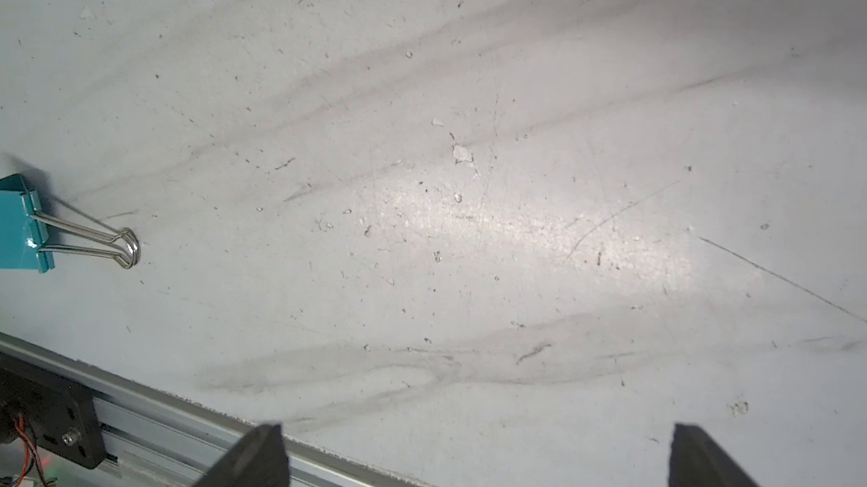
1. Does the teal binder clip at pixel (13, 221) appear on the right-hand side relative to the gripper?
no
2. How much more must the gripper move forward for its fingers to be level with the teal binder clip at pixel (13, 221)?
approximately 179 millimetres
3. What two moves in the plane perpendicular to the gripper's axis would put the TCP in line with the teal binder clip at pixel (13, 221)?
left: 274 millimetres, down: 62 millimetres
